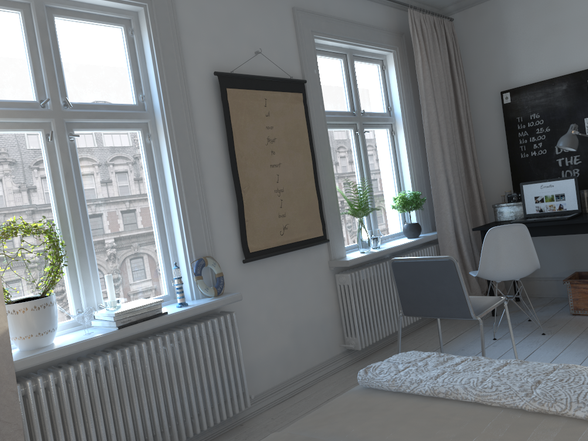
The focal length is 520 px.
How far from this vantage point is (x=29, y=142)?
7.96ft

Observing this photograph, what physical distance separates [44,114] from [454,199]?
3282mm

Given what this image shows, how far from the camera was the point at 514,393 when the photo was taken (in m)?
1.39

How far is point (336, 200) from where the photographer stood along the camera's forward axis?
3760mm

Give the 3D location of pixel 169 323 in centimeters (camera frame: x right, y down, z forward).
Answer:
(-61, 50, 252)

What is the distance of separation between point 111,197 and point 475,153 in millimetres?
3479

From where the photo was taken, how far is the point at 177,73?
2879mm

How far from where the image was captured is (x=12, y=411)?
1.99 meters

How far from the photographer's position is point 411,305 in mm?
3011

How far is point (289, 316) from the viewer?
11.0 ft

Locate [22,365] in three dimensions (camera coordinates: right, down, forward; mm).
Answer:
(-1068, 569, 2034)

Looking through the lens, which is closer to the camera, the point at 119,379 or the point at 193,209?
the point at 119,379

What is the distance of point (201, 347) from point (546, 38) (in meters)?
3.88

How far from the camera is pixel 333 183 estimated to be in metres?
3.75

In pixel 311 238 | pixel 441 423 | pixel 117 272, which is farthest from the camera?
pixel 311 238

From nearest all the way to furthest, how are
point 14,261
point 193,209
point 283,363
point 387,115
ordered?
1. point 14,261
2. point 193,209
3. point 283,363
4. point 387,115

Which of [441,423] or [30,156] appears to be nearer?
[441,423]

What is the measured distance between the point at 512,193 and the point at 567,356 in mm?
1652

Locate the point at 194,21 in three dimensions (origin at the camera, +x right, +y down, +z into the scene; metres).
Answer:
(-0.57, -1.14, 3.02)

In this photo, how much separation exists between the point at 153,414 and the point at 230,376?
48 centimetres

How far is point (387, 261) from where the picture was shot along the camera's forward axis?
3.95 m

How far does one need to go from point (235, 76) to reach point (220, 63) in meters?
0.11

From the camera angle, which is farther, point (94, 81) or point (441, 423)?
point (94, 81)
